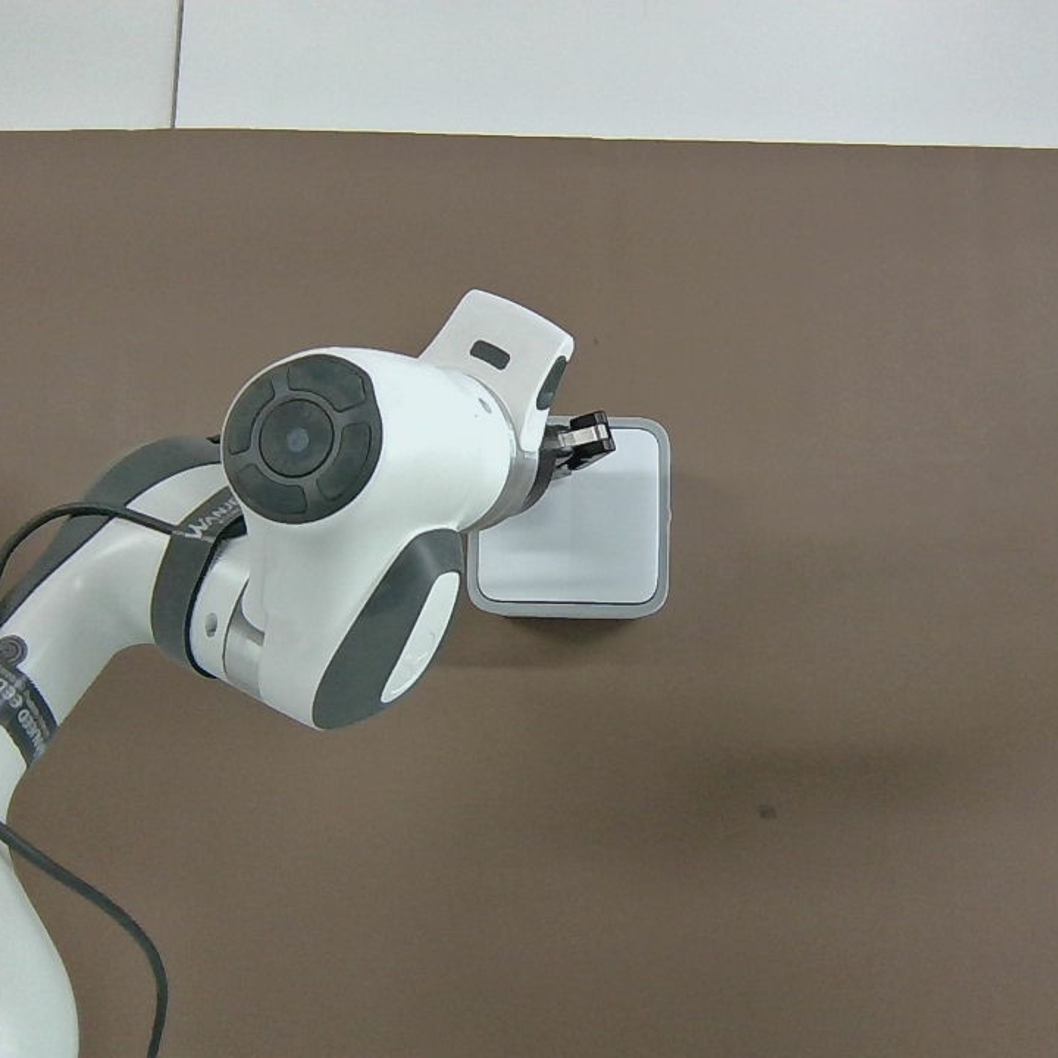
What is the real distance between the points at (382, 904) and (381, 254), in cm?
56.9
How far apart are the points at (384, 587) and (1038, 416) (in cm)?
67.7
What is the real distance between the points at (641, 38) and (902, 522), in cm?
51.6
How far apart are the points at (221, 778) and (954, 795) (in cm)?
62.0
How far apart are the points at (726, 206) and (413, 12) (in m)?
0.350
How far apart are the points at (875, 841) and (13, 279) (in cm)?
90.3
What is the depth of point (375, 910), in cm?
83.4
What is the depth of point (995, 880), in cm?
84.8
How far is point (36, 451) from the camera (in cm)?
88.5
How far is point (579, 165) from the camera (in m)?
0.926
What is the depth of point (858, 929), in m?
0.842
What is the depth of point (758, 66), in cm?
94.6
